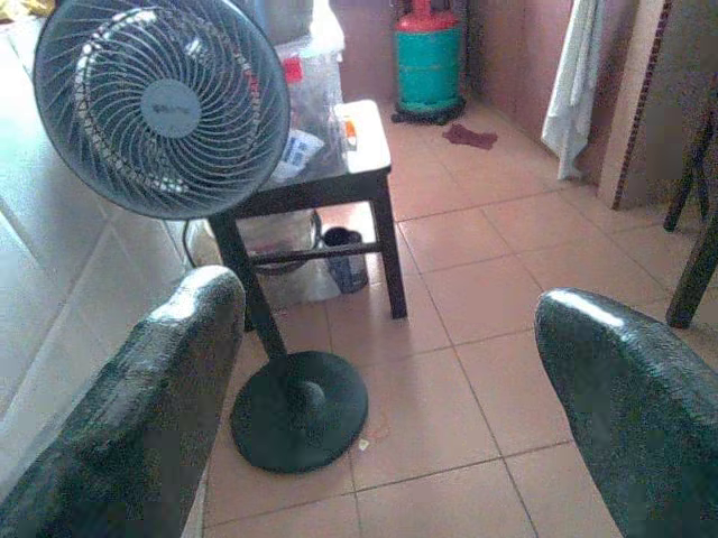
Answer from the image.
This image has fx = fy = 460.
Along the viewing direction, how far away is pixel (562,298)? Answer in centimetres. About 9.4 cm
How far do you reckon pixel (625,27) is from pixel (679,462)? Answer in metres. About 1.439 m
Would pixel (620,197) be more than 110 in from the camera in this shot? No
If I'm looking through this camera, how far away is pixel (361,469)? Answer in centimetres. About 84.6 cm
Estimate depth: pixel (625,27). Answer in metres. About 1.177 m
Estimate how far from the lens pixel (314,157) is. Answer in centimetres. About 84.1 cm
